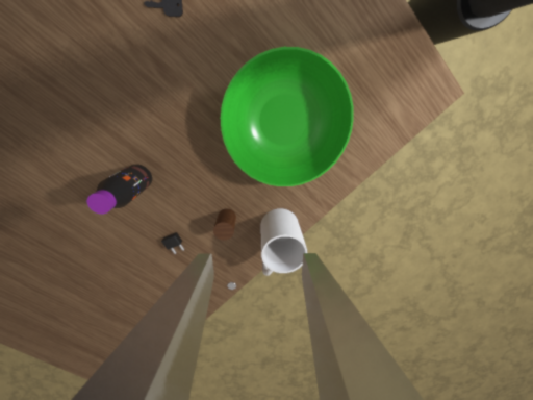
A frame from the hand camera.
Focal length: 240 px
Seen from my wrist camera, is the bowl near [286, 116] above or below my line, and how far? (Unit: millimetres)
=> Up by 34mm
wrist camera: gripper needs up or down to point at the key near [168, 6]?
=> Up
Estimate the distance from the camera to the key near [168, 6]. (Unit: millimetres)
=> 333mm
What lateral offset do the fingertips have to make up to be aligned with the mug near [283, 248]? (Unit: millimetres)
=> Right by 39mm
What's the camera depth reading for the plug near [172, 242]? (Unit: millimetres)
=> 468mm
